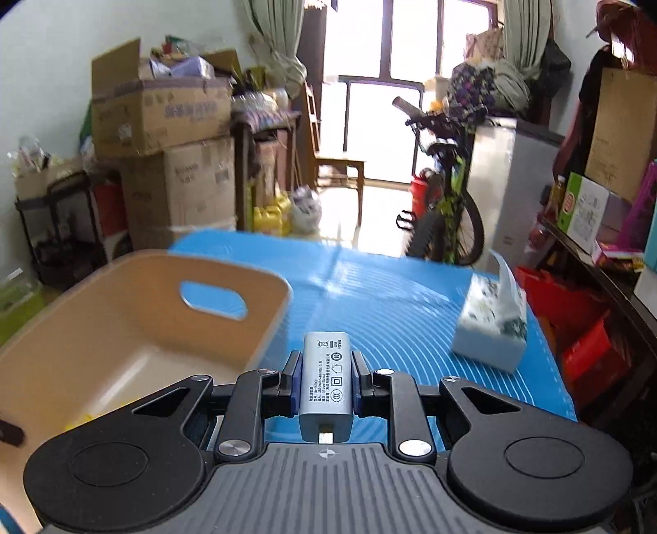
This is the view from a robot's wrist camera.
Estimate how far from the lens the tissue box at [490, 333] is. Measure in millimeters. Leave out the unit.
311
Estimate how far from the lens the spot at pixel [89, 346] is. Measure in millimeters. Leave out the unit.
236
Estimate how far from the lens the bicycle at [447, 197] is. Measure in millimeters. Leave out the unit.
905
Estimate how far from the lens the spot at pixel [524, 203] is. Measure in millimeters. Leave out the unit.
1136
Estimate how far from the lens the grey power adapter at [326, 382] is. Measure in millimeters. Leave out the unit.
110
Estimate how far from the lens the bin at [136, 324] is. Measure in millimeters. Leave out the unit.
299
